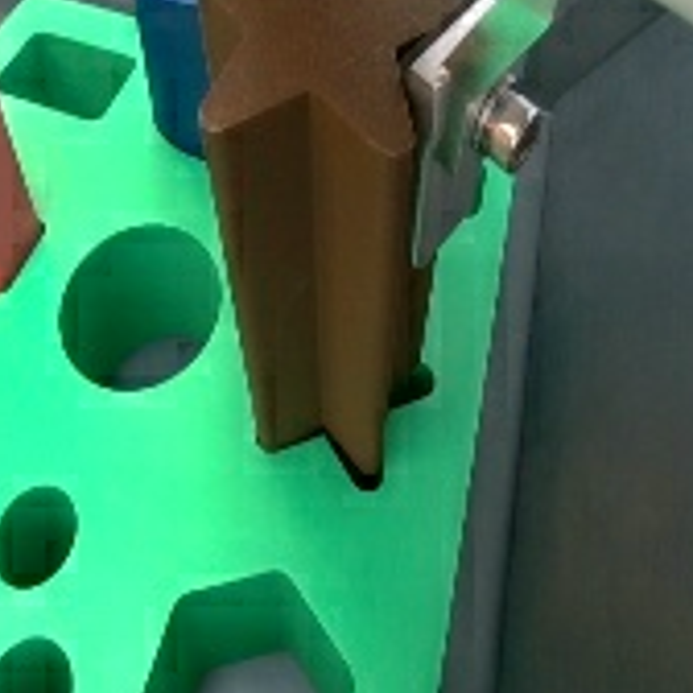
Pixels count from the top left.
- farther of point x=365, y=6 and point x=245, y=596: point x=245, y=596
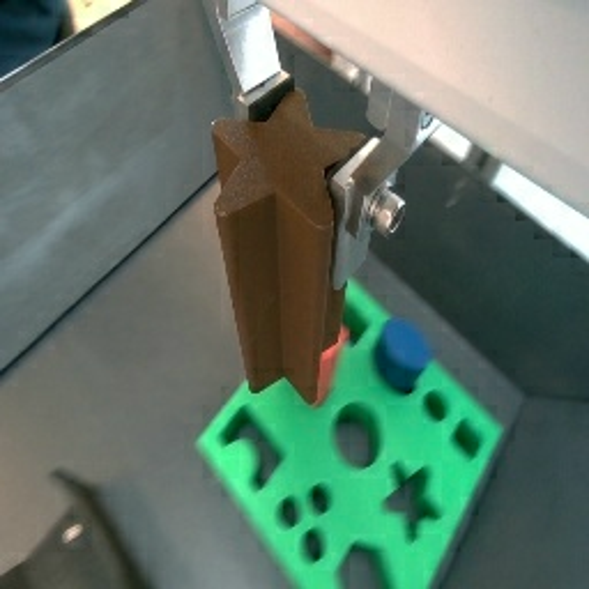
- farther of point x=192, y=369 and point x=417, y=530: point x=192, y=369
